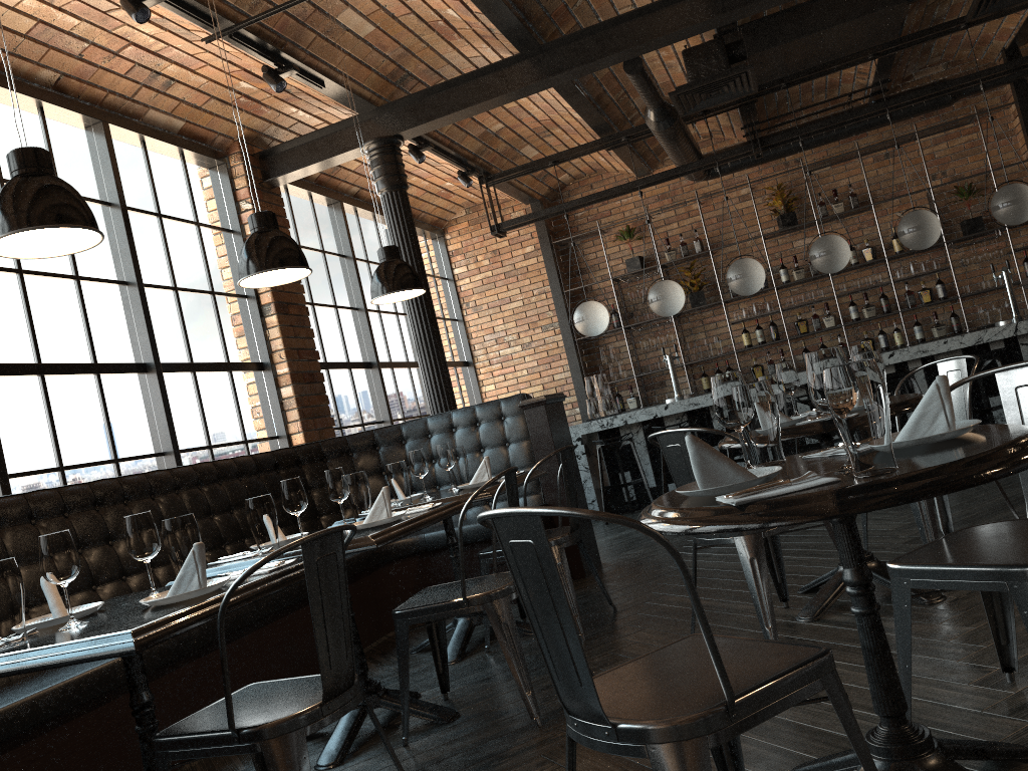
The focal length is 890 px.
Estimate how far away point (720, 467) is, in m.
1.864
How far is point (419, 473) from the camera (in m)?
4.323
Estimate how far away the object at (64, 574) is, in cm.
227.9
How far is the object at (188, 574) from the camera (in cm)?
235.6
